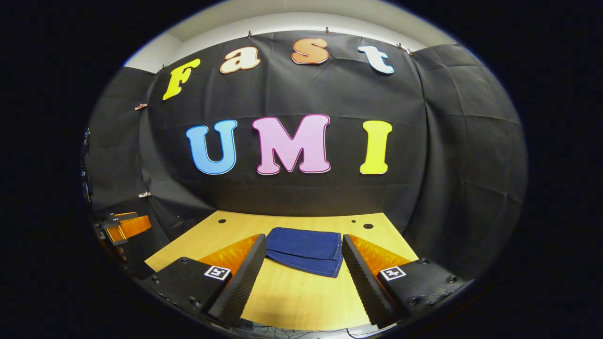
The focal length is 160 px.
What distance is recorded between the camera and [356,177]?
0.727 meters

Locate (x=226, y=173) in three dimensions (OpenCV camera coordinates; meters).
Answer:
(-0.411, 0.015, 0.752)

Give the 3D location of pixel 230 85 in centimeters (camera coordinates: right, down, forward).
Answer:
(-37.0, -51.6, 59.5)

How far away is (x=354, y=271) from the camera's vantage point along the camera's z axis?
0.087 m

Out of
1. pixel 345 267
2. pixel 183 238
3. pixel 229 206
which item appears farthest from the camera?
pixel 229 206

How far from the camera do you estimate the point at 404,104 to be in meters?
0.592

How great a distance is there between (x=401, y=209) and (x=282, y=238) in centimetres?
75.7

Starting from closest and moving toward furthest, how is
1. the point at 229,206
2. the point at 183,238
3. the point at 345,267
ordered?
the point at 345,267
the point at 183,238
the point at 229,206

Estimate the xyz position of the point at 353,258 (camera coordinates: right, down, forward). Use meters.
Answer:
(0.045, 0.085, 0.099)

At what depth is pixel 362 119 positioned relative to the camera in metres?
0.643

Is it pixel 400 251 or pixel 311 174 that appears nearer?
pixel 400 251

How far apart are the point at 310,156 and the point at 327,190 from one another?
0.229 metres

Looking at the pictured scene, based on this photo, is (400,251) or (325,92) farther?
(325,92)

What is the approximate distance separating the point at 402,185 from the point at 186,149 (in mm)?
1323

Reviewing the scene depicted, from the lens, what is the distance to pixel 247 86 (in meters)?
0.600

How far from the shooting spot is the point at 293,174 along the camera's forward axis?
0.740 metres

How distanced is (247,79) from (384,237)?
113.6 cm

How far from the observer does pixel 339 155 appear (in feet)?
2.290

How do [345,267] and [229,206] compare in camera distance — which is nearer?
[345,267]

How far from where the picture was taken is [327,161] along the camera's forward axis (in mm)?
710

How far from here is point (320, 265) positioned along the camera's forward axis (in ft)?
1.421

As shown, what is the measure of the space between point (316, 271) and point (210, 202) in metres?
0.857

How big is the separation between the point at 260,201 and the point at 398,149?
2.821 feet
